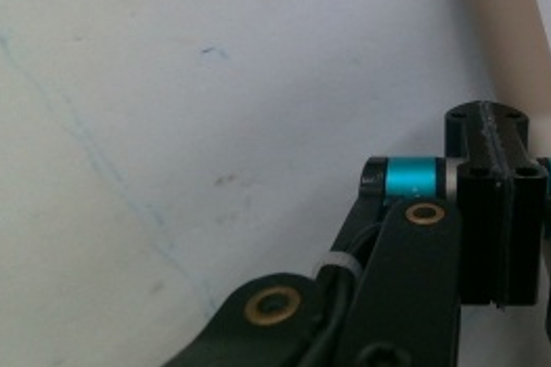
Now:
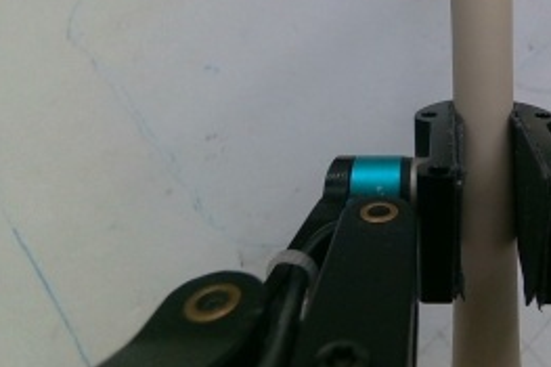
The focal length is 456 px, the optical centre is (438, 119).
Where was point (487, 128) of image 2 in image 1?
moved
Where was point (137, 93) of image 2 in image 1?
[81, 97]
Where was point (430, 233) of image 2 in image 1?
on the gripper
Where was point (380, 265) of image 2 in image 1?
on the gripper
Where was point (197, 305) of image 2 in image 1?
on the gripper
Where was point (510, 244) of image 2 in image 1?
moved
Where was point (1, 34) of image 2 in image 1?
out of view
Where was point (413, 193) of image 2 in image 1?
on the gripper
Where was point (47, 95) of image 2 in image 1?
out of view
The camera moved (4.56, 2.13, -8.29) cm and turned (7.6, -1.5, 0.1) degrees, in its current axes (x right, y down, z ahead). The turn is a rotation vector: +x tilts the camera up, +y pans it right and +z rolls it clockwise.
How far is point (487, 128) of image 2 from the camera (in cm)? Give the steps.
In image 1: it moved, so can't triangulate
Depth by eye ≈ 9.7 cm
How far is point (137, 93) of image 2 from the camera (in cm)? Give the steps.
In image 1: (81, 97)
Lens distortion: small
Corrected for the turn = (81, 97) rotated by (-7.6, 1.5, -0.1) degrees = (99, 158)
Disparity in y = 158 - 93 = 65 px
Pixels from centre = 158 - 119 = 39 px
Depth = (focal length · move down - pixels from centre · move ahead) / disparity = (456 · 2.13 - 39 · (-8.29)) / 65 = (971.28 - (-323.31)) / 65 = 1294.59 / 65 = 19.9 cm
